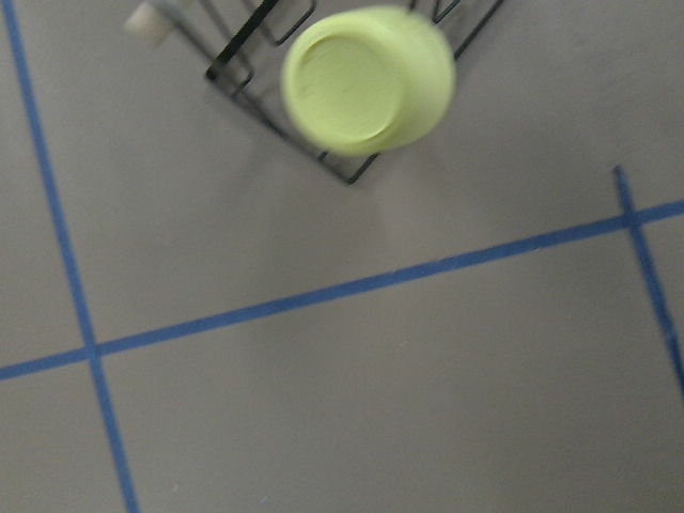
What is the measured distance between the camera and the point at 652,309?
33.8 cm

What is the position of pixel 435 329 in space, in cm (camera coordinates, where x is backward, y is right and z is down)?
(-35.1, 6.6, 5.0)

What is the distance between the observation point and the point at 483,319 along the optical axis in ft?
1.14

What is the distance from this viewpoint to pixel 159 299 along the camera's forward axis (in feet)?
1.21

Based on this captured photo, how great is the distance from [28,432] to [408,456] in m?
0.29

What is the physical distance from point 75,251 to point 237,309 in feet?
0.43

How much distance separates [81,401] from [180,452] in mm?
84

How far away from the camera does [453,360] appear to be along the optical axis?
35.0cm

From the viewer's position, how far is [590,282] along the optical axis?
342 millimetres

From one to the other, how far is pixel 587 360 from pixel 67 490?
391 mm

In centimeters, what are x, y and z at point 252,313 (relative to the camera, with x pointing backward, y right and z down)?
(-36.1, -6.5, 3.9)

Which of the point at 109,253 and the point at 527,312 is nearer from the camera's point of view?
the point at 527,312

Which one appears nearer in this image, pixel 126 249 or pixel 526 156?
pixel 526 156

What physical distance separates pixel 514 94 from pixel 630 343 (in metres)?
0.19

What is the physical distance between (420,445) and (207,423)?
6.09 inches

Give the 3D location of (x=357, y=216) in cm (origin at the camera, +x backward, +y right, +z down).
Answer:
(-35.6, 1.1, -3.1)

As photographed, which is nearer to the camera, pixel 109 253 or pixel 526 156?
pixel 526 156

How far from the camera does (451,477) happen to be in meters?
0.35

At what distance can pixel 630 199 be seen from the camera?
0.34m

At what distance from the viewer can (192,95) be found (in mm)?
367

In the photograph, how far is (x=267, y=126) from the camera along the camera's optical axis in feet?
1.19
